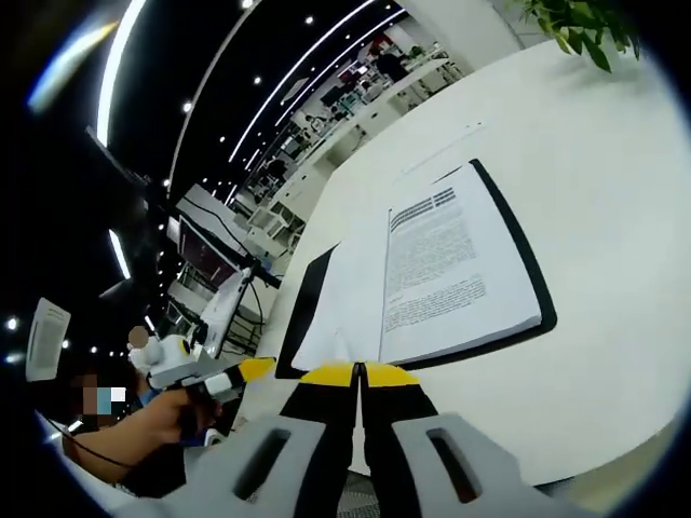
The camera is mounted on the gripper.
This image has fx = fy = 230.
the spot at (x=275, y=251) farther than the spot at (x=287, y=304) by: 121.0 inches
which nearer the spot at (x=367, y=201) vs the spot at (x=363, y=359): the spot at (x=363, y=359)
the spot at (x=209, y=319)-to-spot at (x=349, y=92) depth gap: 143.7 inches
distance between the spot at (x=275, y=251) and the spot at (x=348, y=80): 153.9 inches
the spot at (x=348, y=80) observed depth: 145.8 inches
